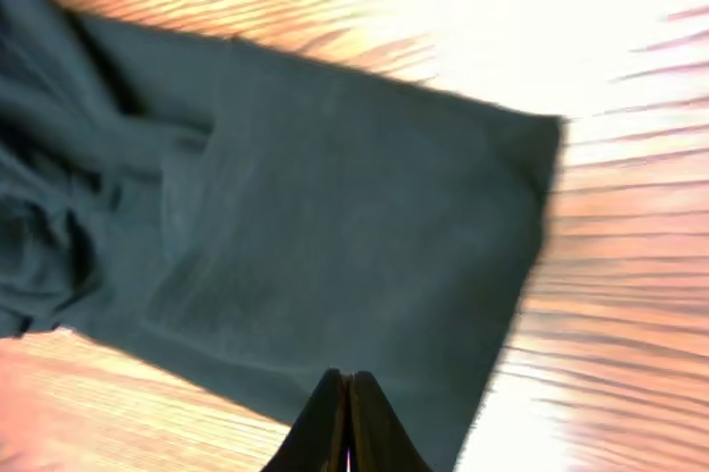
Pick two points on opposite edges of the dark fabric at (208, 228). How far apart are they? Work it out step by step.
Actual size ~ 20.0 cm
Edge pixels: (173, 372), (253, 45)
Apparent size = sqrt((253 - 173)**2 + (372 - 45)**2) = 337 px
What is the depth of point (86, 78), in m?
0.251
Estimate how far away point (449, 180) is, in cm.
18.6
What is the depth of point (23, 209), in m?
0.293
